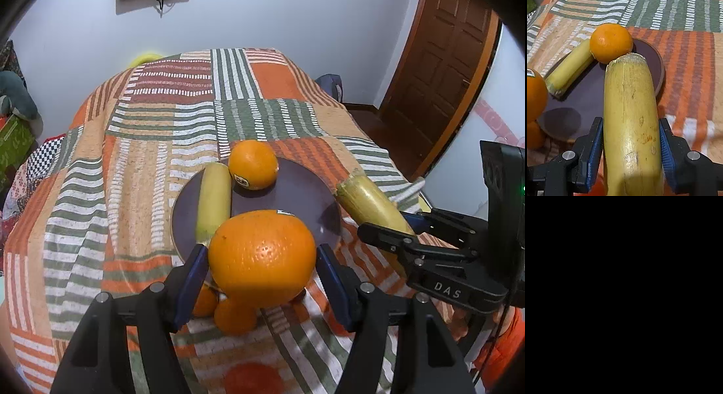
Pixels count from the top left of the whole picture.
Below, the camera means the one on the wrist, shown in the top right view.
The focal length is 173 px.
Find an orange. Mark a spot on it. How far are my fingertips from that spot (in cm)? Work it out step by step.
Where the fingertips would meet: pixel (630, 128), depth: about 12.9 cm
Orange: pixel (610, 42), depth: about 23.2 cm
Forward = object depth - fingertip depth = 23.2 - 12.9 = 10.3 cm
Right of the fingertips: about -2.7 cm
Down from the fingertips: about -8.9 cm
Total distance = sqrt(forward^2 + right^2 + down^2) = sqrt(10.3^2 + (-2.7)^2 + (-8.9)^2) = 13.9 cm
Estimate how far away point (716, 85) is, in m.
0.195
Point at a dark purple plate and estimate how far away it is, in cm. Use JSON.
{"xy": [589, 103], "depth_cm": 22.4}
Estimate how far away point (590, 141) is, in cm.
8.9
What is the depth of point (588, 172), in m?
0.070
